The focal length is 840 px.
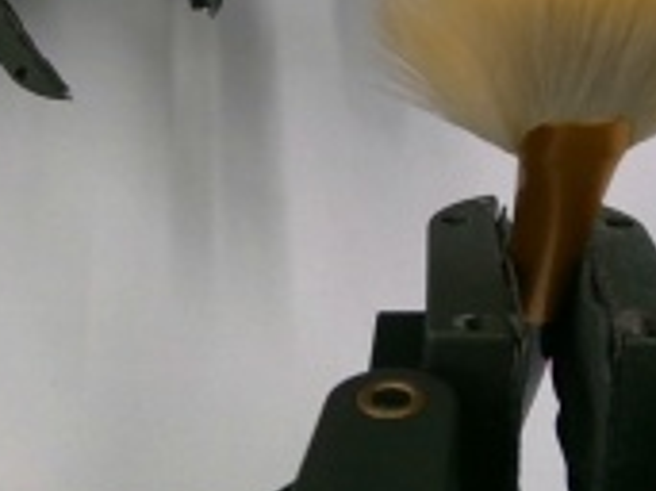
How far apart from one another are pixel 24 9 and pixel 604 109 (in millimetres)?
345

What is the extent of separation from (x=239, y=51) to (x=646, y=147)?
16.3 cm

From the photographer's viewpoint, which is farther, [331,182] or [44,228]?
[44,228]

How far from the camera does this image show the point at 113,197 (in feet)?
1.066

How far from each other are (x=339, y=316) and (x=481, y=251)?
193mm

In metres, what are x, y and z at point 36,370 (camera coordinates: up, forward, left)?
(-0.042, 0.305, 0.098)

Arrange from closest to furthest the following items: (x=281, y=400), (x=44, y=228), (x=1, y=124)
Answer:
(x=281, y=400) → (x=44, y=228) → (x=1, y=124)

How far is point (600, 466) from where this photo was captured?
0.076 meters

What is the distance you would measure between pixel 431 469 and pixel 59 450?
0.826 ft

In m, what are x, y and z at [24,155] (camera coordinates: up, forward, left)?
(0.036, 0.342, 0.116)

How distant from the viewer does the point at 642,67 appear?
75mm

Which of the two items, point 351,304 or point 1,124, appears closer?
point 351,304

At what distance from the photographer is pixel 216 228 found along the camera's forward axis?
1.009ft

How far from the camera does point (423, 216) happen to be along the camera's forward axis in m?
0.287

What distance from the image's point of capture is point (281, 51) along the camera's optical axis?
0.331 meters

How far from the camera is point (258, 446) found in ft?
0.893

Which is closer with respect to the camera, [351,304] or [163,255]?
[351,304]

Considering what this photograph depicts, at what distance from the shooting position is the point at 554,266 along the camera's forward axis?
0.287ft

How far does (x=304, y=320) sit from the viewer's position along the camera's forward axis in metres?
0.285

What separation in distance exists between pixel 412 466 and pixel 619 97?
40mm

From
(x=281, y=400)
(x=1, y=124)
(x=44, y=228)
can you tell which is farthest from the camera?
(x=1, y=124)

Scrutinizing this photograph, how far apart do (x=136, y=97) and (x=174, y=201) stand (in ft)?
0.170

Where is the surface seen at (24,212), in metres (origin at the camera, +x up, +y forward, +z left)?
(0.013, 0.332, 0.112)
